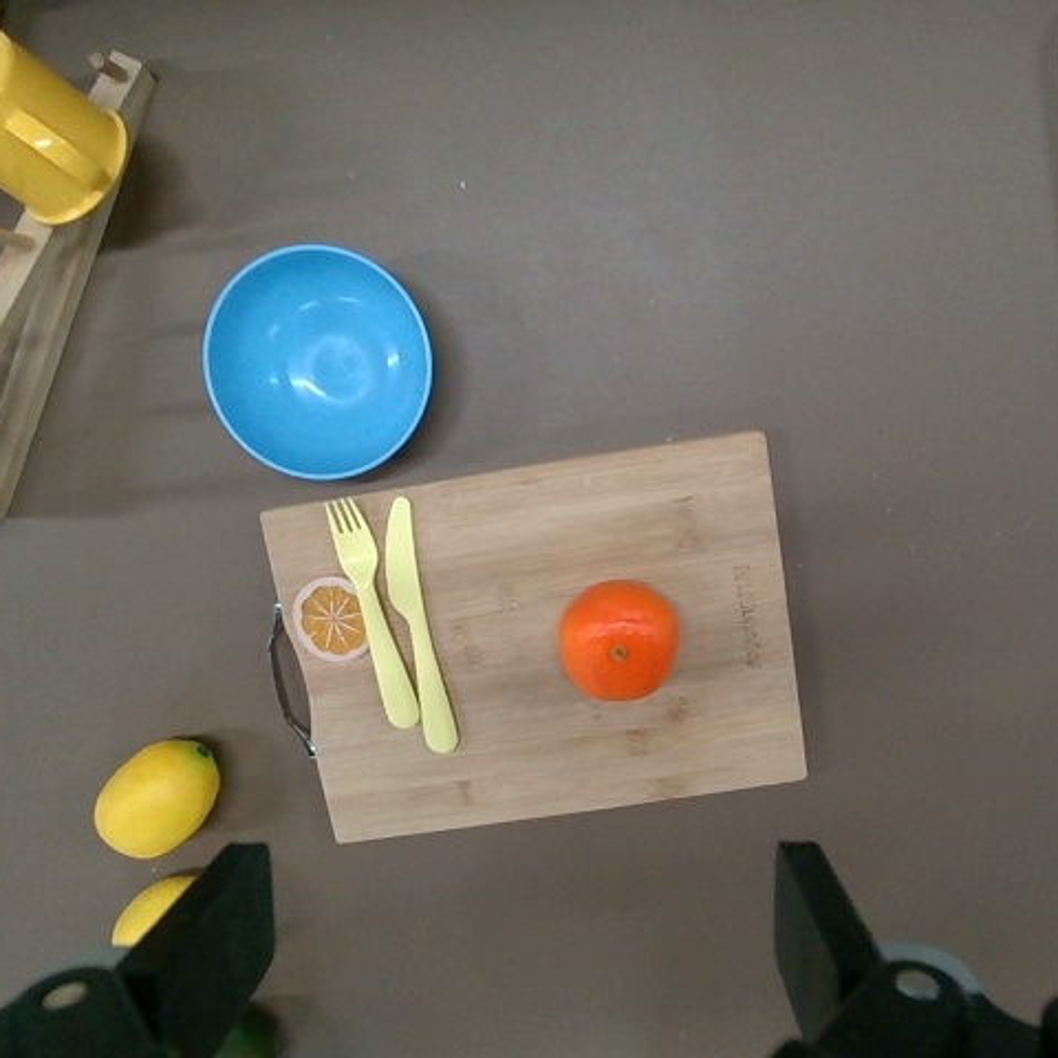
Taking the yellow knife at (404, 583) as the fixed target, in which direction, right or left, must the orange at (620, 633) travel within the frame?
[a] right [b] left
b

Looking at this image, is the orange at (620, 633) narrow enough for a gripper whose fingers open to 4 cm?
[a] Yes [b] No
b

